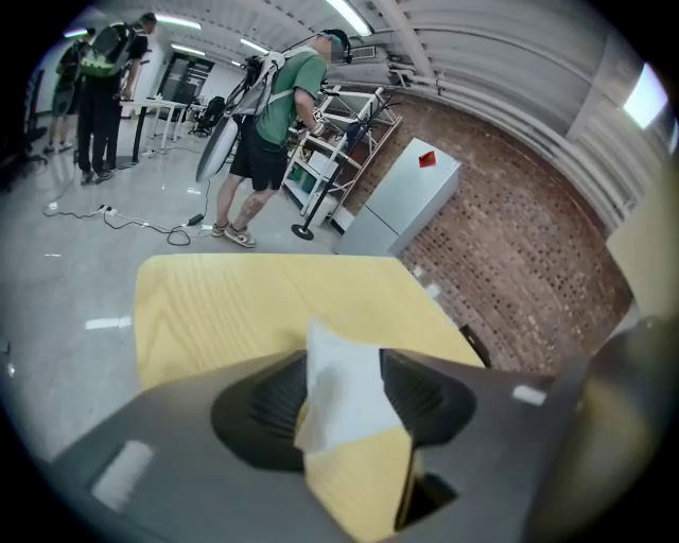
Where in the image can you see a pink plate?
not in frame
Tell me how far into the scene the tissue sits, measured from the camera. Give it in meters. Number only.
0.12
Depth comparison between the point at x=359, y=152 and the point at x=442, y=242: which is farther?
point at x=359, y=152
